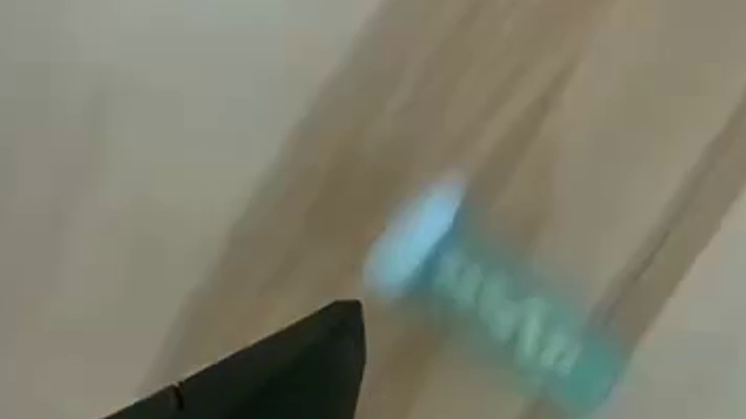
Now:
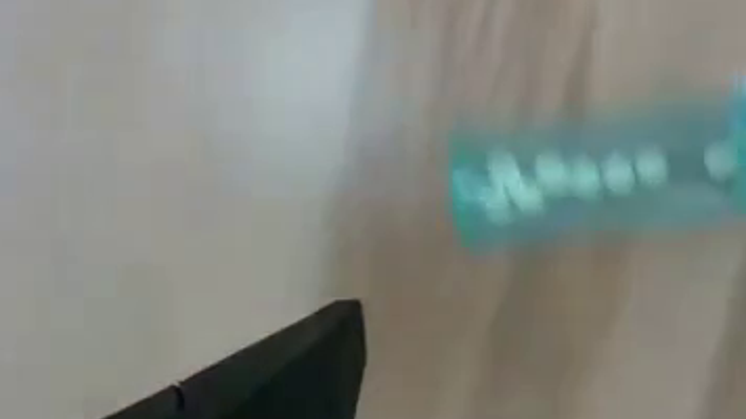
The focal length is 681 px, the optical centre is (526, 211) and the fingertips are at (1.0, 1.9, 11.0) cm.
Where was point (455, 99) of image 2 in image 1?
[441, 83]
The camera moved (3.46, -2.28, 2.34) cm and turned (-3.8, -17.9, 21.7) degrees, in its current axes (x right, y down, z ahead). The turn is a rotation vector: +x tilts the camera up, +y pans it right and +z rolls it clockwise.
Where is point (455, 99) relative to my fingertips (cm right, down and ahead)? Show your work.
In image 1: (441, 83)
Lens distortion: small
With the camera's turn undone = (441, 83) rotated by (3.8, 17.9, -21.7) degrees = (600, 37)
Disparity in x = 600 - 455 = 145 px
Pixels from centre = 600 - 526 = 74 px
Depth = (focal length * move right - pixels from centre * move ahead) / disparity = (681 * 3.46 - 74 * 2.34) / 145 = (2356.26 - 173.16) / 145 = 2183.1 / 145 = 15.1 cm
Right of the camera = (x - centre x) * depth / focal length = (455 - 526) * 15.1 / 681 = -1.6 cm
Down from the camera = (y - centre y) * depth / focal length = (99 - 211) * 15.1 / 681 = -2.5 cm
Offset = (right, down, depth) - fingertips = (-1.6, -2.5, 15.1) - (1.0, 1.9, 11.0) = (-2.6, -4.4, 4.1) cm
Between the fingers? no
